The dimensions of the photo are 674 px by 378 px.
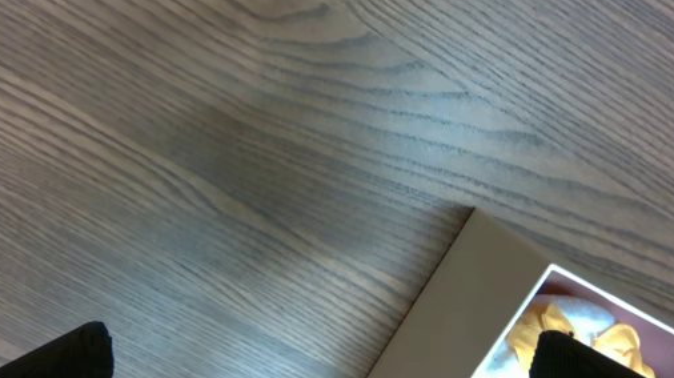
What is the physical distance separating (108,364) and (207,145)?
0.563 ft

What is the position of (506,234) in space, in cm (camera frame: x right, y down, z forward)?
(8.3, 2.2, 21.3)

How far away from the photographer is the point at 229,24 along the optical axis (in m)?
0.239

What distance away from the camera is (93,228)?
259 mm

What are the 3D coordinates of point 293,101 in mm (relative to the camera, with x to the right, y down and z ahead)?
(-25, -50, 248)

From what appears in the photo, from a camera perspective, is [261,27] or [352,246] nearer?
[261,27]

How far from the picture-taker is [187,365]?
0.279 m

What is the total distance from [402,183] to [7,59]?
9.33 inches

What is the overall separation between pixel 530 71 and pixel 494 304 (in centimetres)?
13.7

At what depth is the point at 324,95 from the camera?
0.248 meters

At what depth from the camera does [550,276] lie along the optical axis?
0.258 metres

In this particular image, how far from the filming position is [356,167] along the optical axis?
25.7 cm

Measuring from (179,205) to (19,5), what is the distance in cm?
13.9

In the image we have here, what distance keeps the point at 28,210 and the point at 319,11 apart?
0.210m

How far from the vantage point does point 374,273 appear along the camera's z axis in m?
0.270

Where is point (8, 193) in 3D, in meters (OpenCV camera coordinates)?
(-0.198, 0.003, 0.253)

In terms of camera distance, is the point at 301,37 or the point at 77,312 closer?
the point at 301,37

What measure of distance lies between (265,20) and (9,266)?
219mm

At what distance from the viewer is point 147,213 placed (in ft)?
0.846

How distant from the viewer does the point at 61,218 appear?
257mm

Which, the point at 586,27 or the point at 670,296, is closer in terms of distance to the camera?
the point at 586,27
